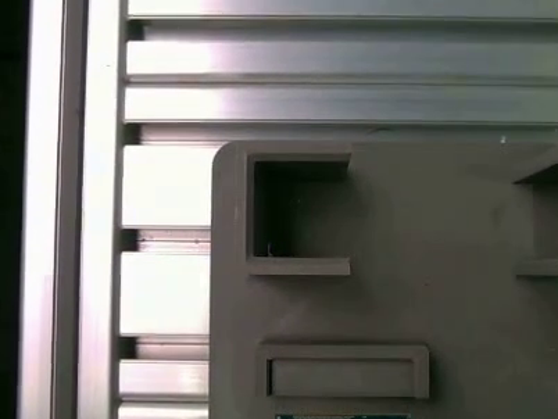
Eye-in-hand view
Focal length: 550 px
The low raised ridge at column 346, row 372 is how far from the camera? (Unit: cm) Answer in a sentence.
Along the camera's viewing axis, the low raised ridge at column 346, row 372 is 18.1 centimetres out.
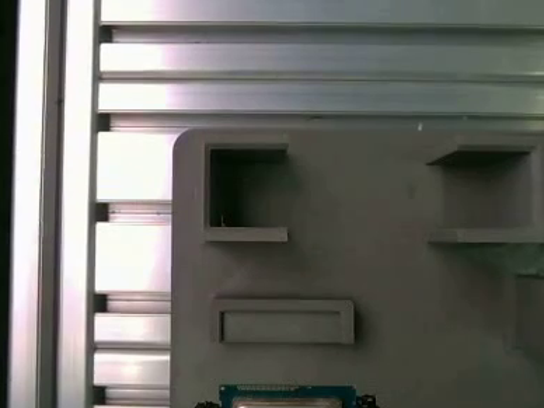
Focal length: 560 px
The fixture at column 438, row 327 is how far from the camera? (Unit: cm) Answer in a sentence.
Along the camera's viewing axis, the fixture at column 438, row 327 is 23.6 centimetres out.
